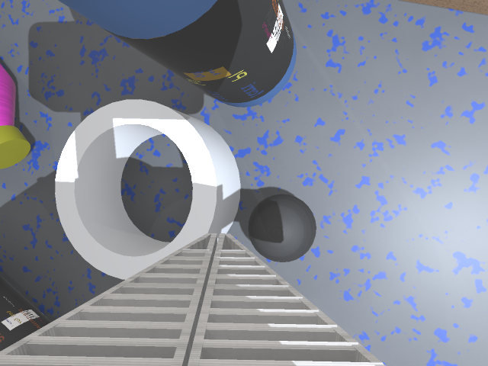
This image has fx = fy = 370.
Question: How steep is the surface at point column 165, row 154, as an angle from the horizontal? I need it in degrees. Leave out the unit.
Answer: 0

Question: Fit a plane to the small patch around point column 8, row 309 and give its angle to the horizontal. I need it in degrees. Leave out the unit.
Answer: 86

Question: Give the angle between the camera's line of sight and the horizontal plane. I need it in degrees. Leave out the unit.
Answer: 75

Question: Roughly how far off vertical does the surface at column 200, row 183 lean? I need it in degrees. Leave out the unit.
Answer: 90

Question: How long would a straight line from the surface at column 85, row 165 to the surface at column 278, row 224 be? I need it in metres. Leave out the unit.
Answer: 0.123

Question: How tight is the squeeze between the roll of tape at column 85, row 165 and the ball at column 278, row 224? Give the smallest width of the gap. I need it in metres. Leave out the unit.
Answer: 0.014

